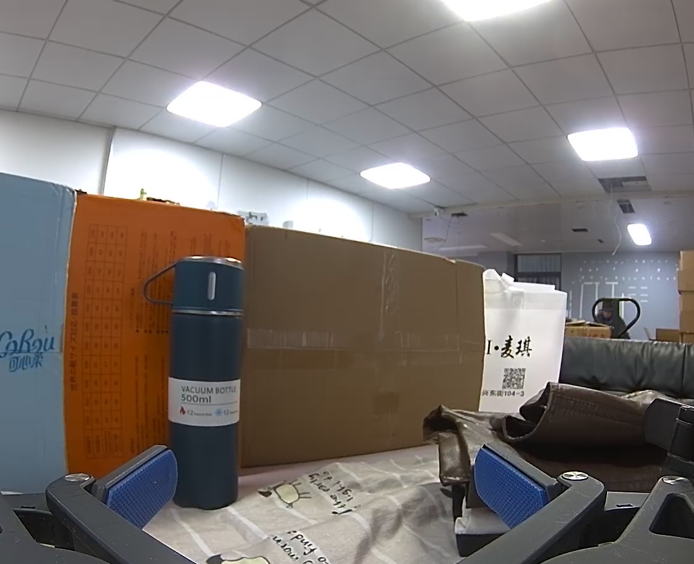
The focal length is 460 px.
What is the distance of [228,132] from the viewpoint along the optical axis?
4077 mm

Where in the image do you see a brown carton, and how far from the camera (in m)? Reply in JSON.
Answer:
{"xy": [357, 344], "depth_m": 0.601}

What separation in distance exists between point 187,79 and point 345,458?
10.777 feet

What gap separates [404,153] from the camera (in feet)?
14.40

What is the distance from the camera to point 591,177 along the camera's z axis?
4.25 m

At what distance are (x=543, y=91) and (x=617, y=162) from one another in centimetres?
141.6

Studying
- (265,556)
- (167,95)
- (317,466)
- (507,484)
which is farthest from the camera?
(167,95)

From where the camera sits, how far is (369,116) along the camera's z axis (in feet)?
12.14

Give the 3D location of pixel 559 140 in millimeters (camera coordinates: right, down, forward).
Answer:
(1862, -1274, 3613)

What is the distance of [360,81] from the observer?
10.340ft

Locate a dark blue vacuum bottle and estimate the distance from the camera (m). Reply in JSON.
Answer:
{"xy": [206, 381], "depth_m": 0.384}

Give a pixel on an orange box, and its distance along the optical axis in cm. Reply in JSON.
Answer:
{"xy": [123, 320], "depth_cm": 41.5}

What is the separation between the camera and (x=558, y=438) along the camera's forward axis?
0.29 m

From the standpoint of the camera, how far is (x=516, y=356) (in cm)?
84.6

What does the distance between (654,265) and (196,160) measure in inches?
222.13

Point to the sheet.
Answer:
(326, 520)

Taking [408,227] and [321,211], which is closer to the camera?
[321,211]

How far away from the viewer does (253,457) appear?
0.50 m

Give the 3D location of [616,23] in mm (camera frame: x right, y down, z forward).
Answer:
(1510, -1501, 1972)

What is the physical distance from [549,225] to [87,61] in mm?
5279

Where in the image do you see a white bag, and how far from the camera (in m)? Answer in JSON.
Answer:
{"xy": [524, 344], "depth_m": 0.842}

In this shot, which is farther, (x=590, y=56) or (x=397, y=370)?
(x=590, y=56)
